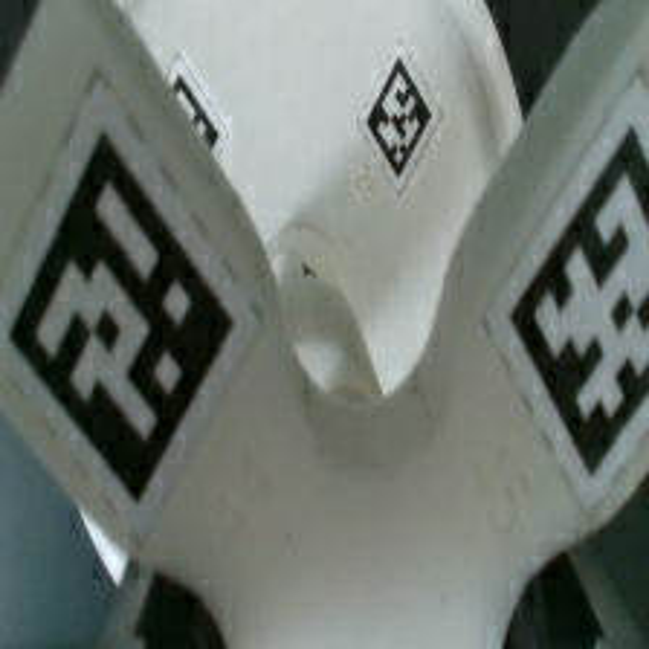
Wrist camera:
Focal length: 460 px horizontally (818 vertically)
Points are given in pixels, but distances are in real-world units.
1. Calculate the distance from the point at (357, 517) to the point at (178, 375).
0.028m.
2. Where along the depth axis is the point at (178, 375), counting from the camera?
0.059m.
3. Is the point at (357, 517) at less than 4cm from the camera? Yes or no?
No.
